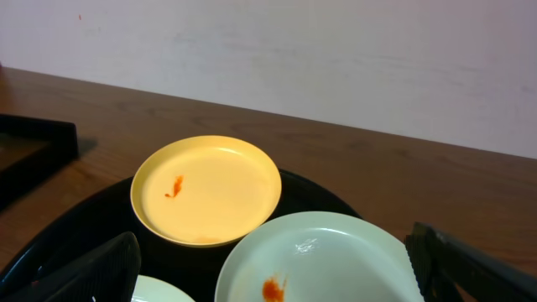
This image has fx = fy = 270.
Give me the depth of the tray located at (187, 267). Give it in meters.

0.272 m

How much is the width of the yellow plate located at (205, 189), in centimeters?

17.9 cm

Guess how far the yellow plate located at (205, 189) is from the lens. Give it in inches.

13.9 in

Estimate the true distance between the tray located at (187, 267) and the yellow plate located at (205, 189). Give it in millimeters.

105 mm

